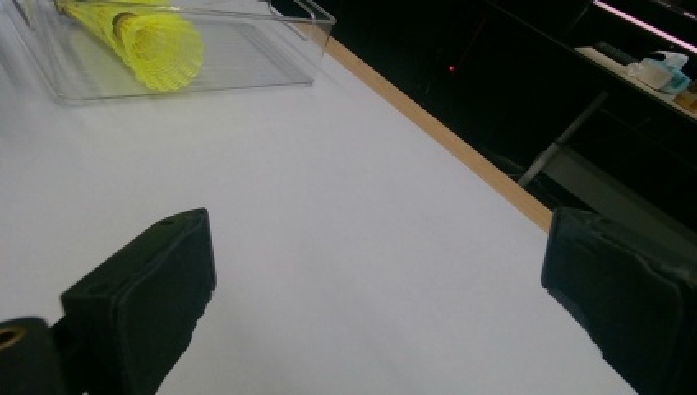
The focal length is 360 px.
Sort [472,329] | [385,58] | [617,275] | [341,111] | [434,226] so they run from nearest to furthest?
[617,275], [472,329], [434,226], [341,111], [385,58]

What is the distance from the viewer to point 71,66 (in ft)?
0.834

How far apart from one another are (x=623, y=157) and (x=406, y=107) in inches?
52.71

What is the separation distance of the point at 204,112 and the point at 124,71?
66 mm

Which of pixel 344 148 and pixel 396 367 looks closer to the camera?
pixel 396 367

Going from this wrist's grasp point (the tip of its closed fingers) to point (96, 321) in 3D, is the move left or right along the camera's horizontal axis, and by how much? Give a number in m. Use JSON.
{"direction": "left", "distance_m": 0.048}

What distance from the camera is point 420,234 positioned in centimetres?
30.7

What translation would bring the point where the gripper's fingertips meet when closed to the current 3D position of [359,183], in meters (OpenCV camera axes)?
(0.002, -0.019, 0.214)

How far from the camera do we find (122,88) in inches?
11.40

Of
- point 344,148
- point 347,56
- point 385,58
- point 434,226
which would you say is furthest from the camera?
point 385,58

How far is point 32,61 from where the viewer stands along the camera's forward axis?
28.3cm

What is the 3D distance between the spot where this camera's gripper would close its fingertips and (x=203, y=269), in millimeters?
52

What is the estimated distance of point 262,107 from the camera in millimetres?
356

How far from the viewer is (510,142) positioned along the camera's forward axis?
5.520 feet

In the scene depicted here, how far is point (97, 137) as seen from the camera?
25.4 centimetres

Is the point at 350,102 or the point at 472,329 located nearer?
the point at 472,329

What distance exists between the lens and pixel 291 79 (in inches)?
15.87

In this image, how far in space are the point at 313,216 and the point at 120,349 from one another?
8.68 inches

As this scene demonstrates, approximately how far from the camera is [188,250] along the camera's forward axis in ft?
0.253

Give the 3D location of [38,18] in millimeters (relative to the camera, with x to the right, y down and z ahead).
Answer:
(-195, -113, 225)

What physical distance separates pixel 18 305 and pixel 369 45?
5.055 ft

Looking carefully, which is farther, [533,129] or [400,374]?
[533,129]

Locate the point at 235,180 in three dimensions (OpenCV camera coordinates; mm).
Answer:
(-86, -13, 273)

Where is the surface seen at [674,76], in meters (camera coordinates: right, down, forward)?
(0.916, -0.338, 0.996)

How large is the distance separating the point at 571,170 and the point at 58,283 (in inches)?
69.11

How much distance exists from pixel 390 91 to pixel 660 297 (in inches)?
20.51

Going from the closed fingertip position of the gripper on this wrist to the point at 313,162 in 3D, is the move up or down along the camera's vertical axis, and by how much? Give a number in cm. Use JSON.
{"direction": "up", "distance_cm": 3.8}
